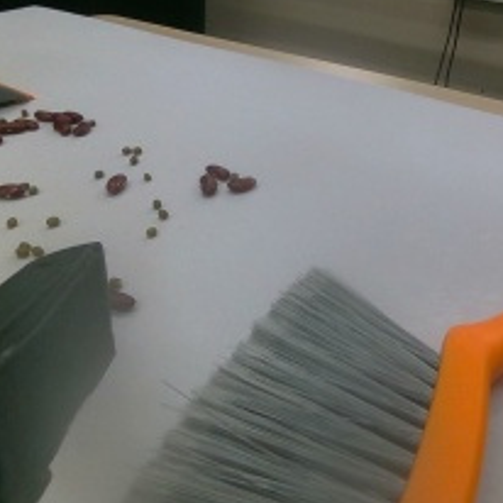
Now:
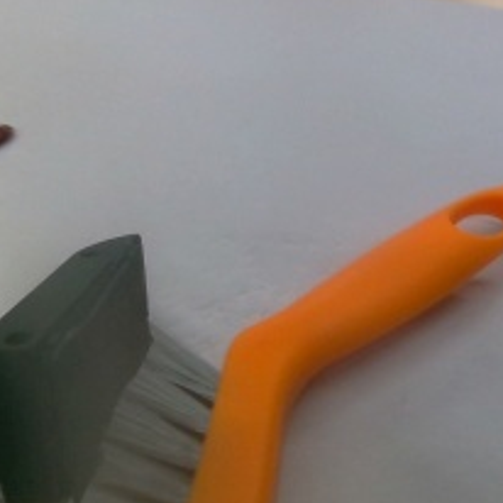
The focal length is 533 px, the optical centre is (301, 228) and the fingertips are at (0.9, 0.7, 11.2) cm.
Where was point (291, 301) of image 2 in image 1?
[486, 318]
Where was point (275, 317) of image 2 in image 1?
[476, 323]
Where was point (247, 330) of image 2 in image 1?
[457, 326]
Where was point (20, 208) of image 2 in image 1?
[265, 232]
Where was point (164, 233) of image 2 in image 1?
[372, 264]
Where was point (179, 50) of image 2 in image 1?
[370, 145]
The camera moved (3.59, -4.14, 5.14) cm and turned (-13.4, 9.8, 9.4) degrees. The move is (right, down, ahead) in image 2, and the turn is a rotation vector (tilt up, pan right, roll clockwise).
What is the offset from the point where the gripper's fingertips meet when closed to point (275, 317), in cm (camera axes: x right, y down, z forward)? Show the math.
In image 1: (476, 323)
Lens distortion: small
Corrected for the turn = (476, 323) rotated by (13.4, -9.8, -9.4) degrees = (381, 175)
Parallax in y = 175 − 317 = -142 px
Pixels from centre = 175 − 228 = -53 px
Depth = (focal length × move down − pixels from centre × move ahead) ÷ parallax = (533 × (-4.14) − (-53) × 5.14) ÷ (-142) = (-2206.62 − (-272.42)) ÷ (-142) = -1934.2 ÷ (-142) = 13.6 cm
Right of the camera = (x − centre x) × depth ÷ focal length = (275 − 301) × 13.6 ÷ 533 = -0.7 cm
Down from the camera = (y − centre y) × depth ÷ focal length = (317 − 228) × 13.6 ÷ 533 = 2.3 cm
Offset = (right, down, depth) − fingertips = (-0.7, 2.3, 13.6) − (0.9, 0.7, 11.2) = (-1.6, 1.6, 2.4) cm
Between the fingers? no
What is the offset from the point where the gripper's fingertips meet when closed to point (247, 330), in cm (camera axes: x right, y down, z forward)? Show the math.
In image 1: (457, 326)
Lens distortion: small
Corrected for the turn = (457, 326) rotated by (13.4, -9.8, -9.4) degrees = (364, 181)
Parallax in y = 181 − 330 = -149 px
Pixels from centre = 181 − 228 = -47 px
Depth = (focal length × move down − pixels from centre × move ahead) ÷ parallax = (533 × (-4.14) − (-47) × 5.14) ÷ (-149) = (-2206.62 − (-241.58)) ÷ (-149) = -1965.04 ÷ (-149) = 13.2 cm
Right of the camera = (x − centre x) × depth ÷ focal length = (247 − 301) × 13.2 ÷ 533 = -1.3 cm
Down from the camera = (y − centre y) × depth ÷ focal length = (330 − 228) × 13.2 ÷ 533 = 2.5 cm
Offset = (right, down, depth) − fingertips = (-1.3, 2.5, 13.2) − (0.9, 0.7, 11.2) = (-2.2, 1.8, 2.0) cm
Between the fingers? no
